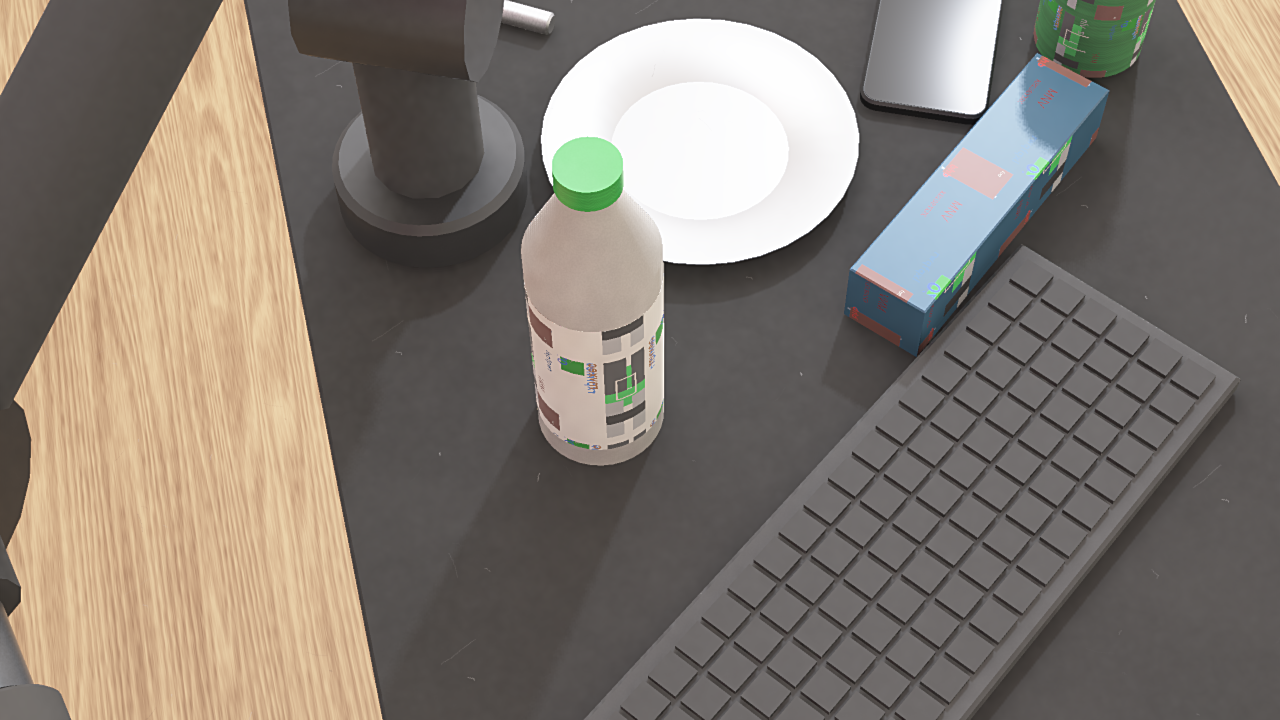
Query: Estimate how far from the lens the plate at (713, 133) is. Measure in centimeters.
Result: Approx. 107.1 centimeters.
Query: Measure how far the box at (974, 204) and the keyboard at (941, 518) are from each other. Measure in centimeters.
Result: Approx. 17.1 centimeters.
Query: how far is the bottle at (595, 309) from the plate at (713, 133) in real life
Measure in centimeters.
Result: Approx. 25.0 centimeters.
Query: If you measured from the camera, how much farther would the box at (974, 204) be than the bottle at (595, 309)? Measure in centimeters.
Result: Approx. 14.6 centimeters.
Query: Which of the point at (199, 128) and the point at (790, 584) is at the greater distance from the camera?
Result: The point at (199, 128).
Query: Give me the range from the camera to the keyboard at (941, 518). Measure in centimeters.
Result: Approx. 92.7 centimeters.
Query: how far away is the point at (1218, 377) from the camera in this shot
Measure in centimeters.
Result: Approx. 96.8 centimeters.
